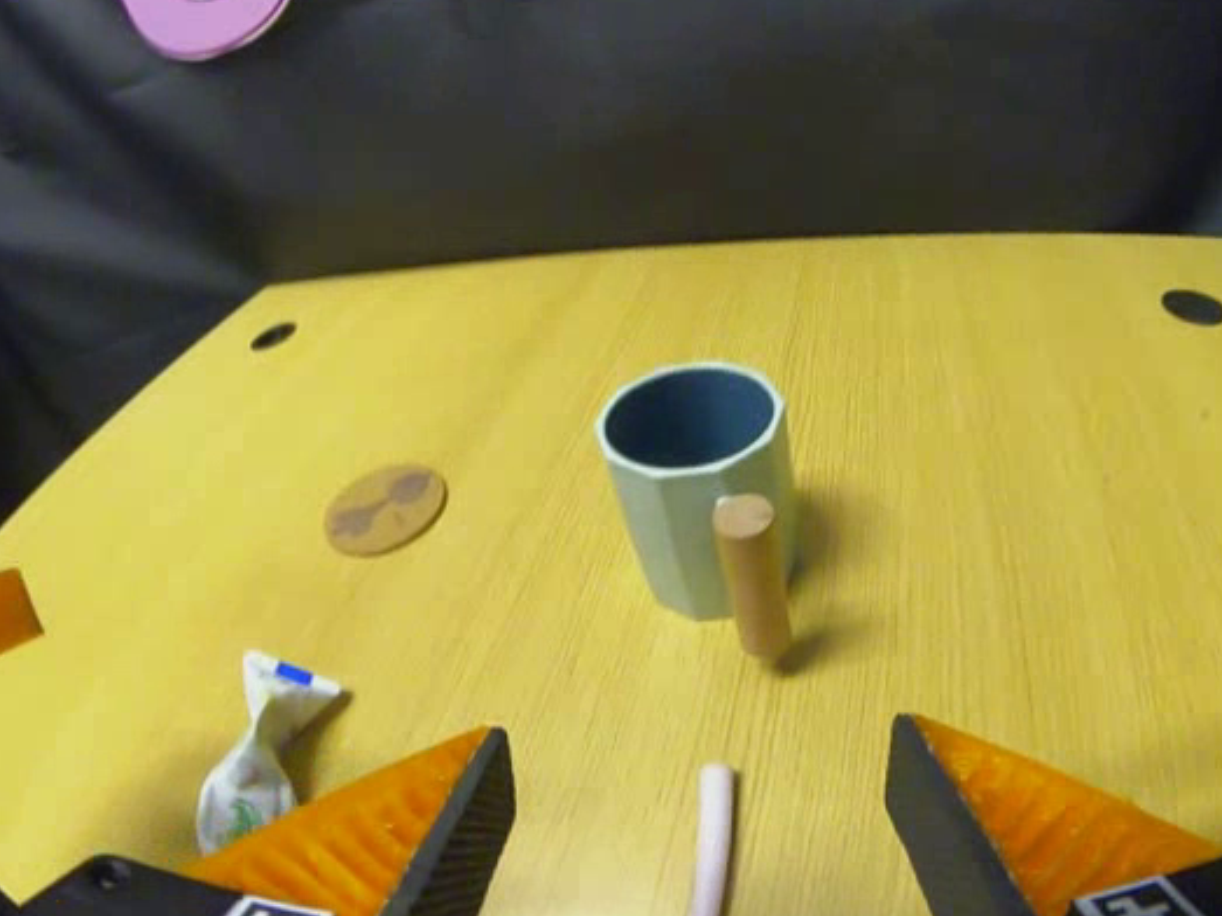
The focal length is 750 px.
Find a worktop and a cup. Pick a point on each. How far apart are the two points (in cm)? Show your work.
Worktop: at (1181, 606), depth ≈ 27.0 cm
Cup: at (697, 487), depth ≈ 27.6 cm
Gap in the image plane ≈ 22.3 cm
Depth gap = 27.6 - 27.0 = 0.6 cm
Straight-line distance = √(gap in the image plane² + depth gap²) = √(22.3² + 0.6²) = 22.3 cm
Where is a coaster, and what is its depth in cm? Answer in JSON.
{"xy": [386, 505], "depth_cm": 43.2}
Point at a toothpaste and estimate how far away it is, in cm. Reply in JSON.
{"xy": [248, 755], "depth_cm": 23.8}
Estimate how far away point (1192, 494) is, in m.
0.32
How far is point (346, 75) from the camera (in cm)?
60.4
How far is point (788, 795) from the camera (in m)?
0.24
